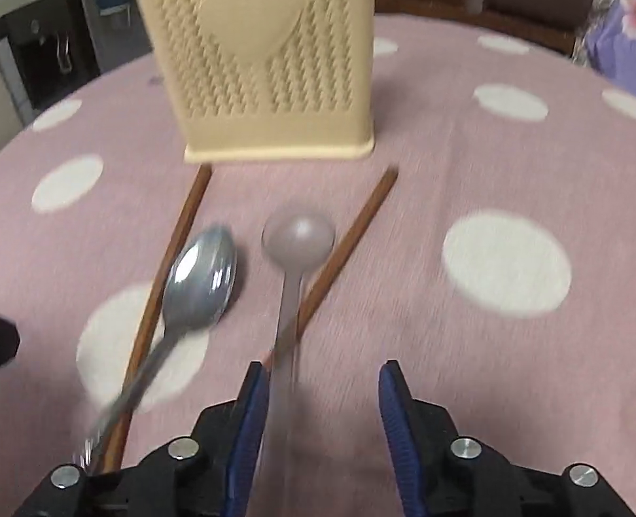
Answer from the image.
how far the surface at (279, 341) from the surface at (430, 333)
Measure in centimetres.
6.5
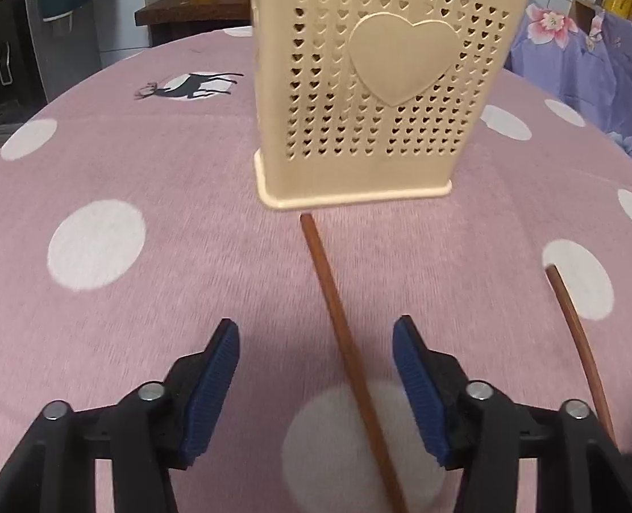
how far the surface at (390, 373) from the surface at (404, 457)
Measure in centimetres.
4.0
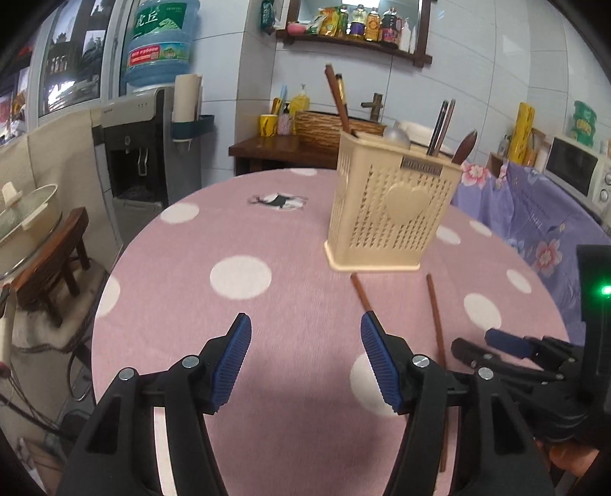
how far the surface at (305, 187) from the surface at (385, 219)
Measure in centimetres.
27.9
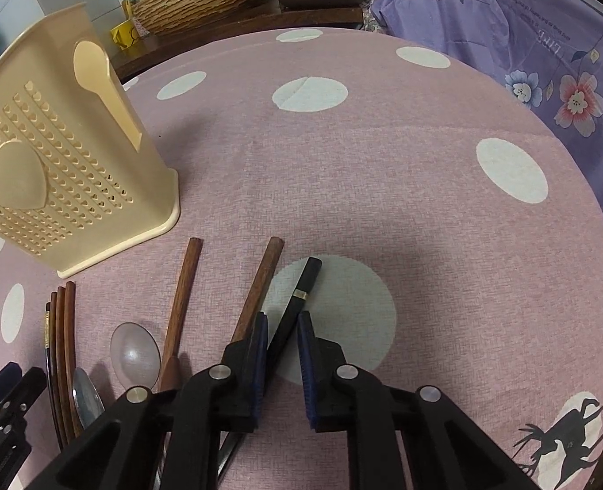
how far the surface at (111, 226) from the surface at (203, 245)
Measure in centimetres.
6.6
